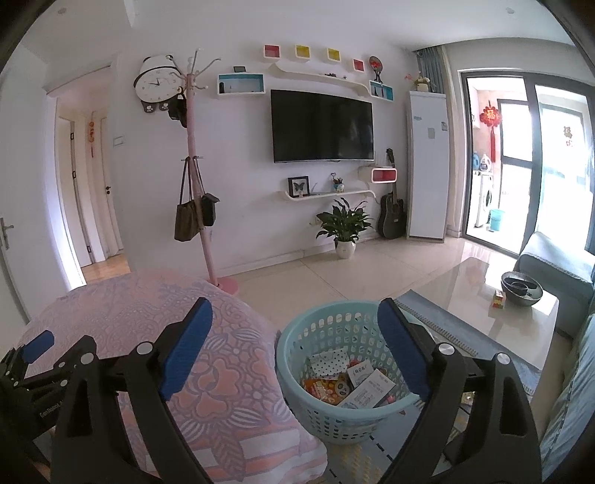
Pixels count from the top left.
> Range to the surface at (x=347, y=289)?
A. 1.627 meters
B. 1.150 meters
A
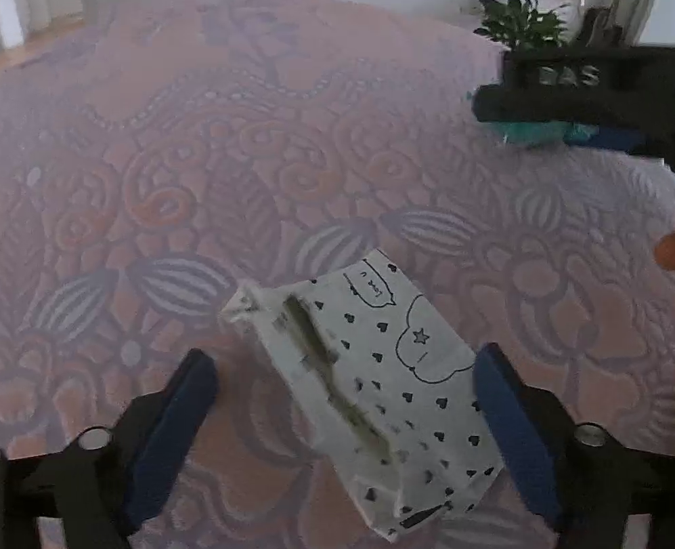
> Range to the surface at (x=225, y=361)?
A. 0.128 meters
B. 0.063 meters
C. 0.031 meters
A
